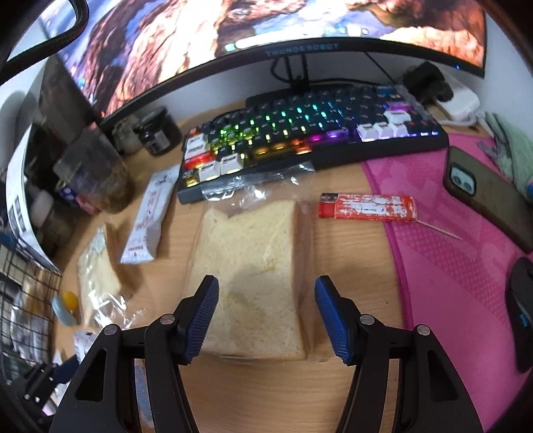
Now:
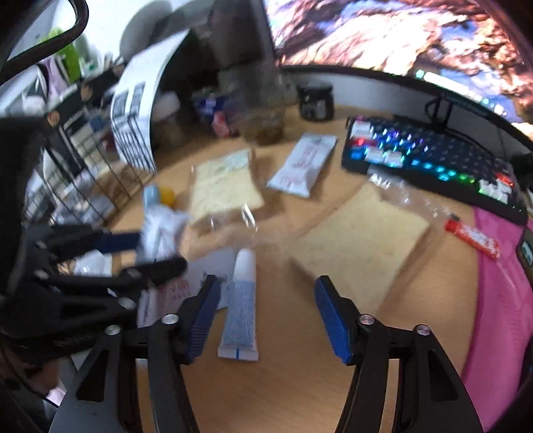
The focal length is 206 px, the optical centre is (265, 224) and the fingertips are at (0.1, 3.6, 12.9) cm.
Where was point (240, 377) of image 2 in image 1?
out of view
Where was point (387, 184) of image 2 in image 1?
[231, 193]
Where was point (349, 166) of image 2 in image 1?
[188, 198]
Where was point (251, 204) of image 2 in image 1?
[113, 290]
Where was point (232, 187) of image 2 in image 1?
[100, 275]
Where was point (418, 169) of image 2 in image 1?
[267, 156]
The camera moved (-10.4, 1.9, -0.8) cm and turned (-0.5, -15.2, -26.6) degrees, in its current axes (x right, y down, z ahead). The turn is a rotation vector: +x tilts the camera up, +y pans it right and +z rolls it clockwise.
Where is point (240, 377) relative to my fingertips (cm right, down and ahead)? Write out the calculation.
In image 1: out of view, so can't triangulate
Depth ≈ 11.9 cm
Right of the camera ≈ -1.9 cm
Down from the camera ≈ 11.2 cm
Offset = (right, down, depth) - fingertips = (-1.9, 11.2, 11.9) - (0.1, 3.6, 12.9) = (-2.0, 7.6, -1.0) cm
Is that point where the fingertips would close? no
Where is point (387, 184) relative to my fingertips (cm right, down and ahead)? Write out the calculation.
In image 1: (231, 193)
Lens distortion: too large to triangulate
Depth ≈ 19.7 cm
Right of the camera ≈ 13.6 cm
Down from the camera ≈ -4.5 cm
Offset = (right, down, depth) - fingertips = (13.6, -4.5, 19.7) - (0.1, 3.6, 12.9) = (13.5, -8.1, 6.8) cm
Is that point where the fingertips would close? no
